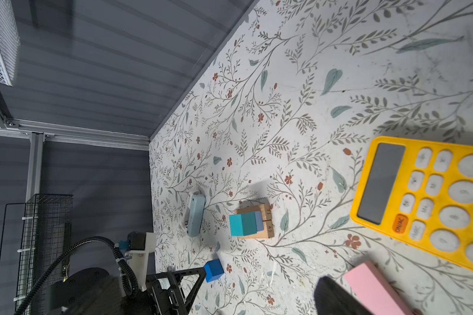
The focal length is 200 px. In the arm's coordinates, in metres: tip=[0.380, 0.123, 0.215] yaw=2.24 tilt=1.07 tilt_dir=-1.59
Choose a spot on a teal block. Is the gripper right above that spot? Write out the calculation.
Teal block: pixel (242, 224)
Going straight down, the gripper lands at: (372, 237)
Gap right in the image ≈ -0.139 m
Gap up in the image ≈ 0.006 m
Image right, in the arm's axes = (cos(yaw), sin(yaw)) = (cos(2.24), sin(2.24)) = (-0.620, 0.784)
Image up, in the arm's axes = (-sin(yaw), cos(yaw)) = (-0.784, -0.620)
Move = gap right × image right + gap up × image up = -0.139 × (-0.620, 0.784) + 0.006 × (-0.784, -0.620) = (0.081, -0.113) m
New position = tip + move = (0.380, 0.123) + (0.081, -0.113) = (0.461, 0.010) m
Distance to move = √(0.081² + (-0.113)²) = 0.139 m
Lined up (within 0.02 m)? 0.139 ≥ 0.02, so no
